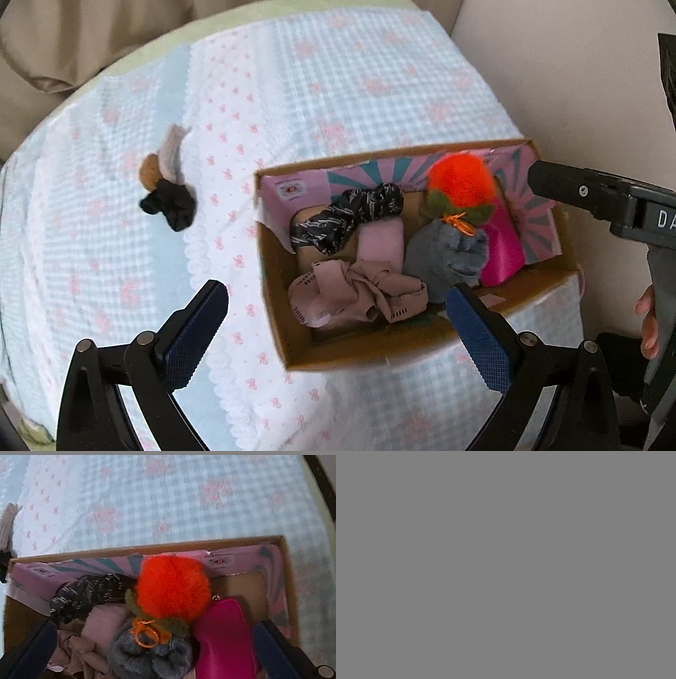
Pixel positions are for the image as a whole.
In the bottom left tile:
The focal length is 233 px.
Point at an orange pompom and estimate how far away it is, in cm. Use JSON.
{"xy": [172, 589], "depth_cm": 19.2}
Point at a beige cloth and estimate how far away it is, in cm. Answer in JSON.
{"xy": [86, 657], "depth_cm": 22.8}
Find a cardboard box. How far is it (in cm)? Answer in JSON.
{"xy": [18, 612], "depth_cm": 23.7}
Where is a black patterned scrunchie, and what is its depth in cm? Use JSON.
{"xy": [90, 593], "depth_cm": 25.3}
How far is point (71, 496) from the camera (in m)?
0.361
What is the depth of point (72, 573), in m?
0.256
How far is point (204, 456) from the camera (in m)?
0.310
